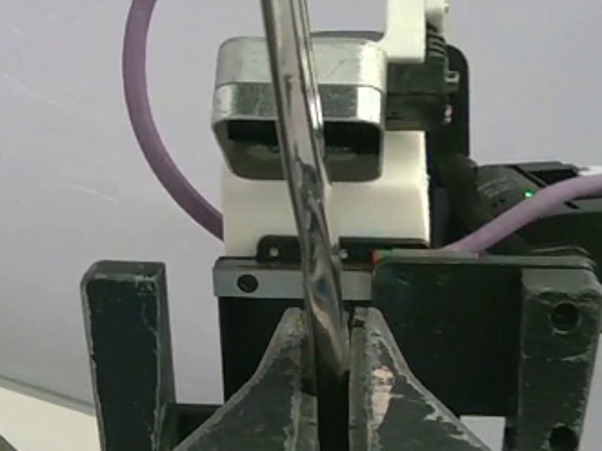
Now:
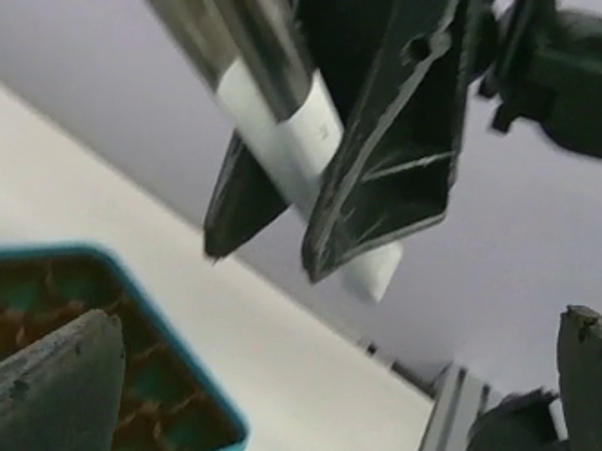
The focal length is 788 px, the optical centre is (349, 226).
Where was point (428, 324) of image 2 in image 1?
hidden
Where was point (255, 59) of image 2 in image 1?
moved
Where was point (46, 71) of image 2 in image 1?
out of view
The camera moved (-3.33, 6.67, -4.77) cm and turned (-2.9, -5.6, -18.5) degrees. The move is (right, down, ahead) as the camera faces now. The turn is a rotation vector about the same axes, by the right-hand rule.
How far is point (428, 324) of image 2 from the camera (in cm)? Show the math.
Same point in image 1: hidden, so can't triangulate
Depth ~ 81.8 cm
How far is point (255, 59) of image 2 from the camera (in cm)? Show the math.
Same point in image 1: it moved, so can't triangulate
Depth ~ 19.5 cm
